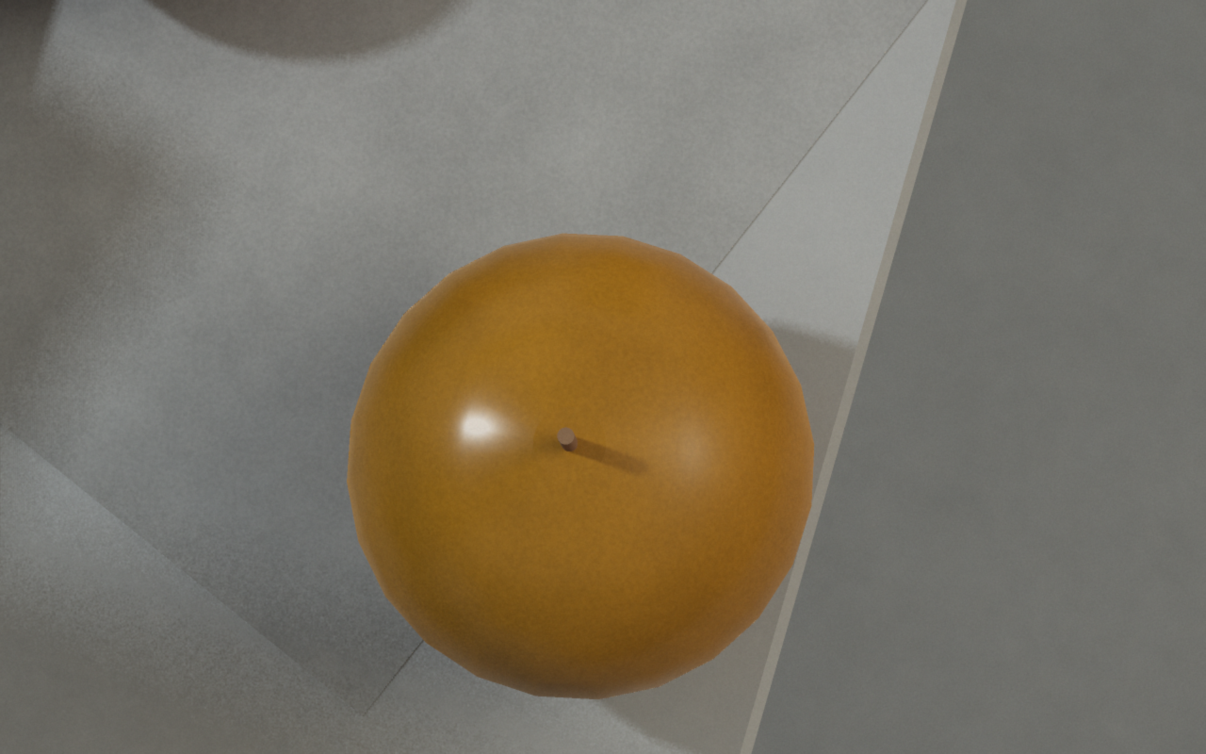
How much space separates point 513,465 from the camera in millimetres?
359

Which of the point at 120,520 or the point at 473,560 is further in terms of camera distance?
the point at 120,520

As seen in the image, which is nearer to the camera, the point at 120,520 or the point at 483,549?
the point at 483,549

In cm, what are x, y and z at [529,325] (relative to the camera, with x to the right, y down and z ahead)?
(-1.1, -0.8, 36.5)

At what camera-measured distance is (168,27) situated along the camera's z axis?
0.443 metres

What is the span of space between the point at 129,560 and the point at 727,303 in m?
0.126

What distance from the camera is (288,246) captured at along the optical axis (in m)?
0.436

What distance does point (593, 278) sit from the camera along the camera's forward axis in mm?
370

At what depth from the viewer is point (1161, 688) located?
133.1 centimetres

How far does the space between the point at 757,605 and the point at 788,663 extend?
3.192ft

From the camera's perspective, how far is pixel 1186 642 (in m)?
1.334

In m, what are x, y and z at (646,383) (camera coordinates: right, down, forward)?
(0.007, 0.001, 0.361)

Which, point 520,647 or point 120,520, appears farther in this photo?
point 120,520

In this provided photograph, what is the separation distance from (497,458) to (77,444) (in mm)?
109

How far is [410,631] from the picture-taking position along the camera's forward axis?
42.6 centimetres

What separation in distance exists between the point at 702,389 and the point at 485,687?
0.291 feet

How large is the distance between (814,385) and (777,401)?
5.6 cm

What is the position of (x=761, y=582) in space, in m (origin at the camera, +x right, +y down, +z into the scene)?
(0.025, 0.032, 0.375)

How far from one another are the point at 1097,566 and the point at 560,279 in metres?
1.020

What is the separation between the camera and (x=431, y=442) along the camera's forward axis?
36.4 centimetres

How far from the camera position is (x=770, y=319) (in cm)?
43.1
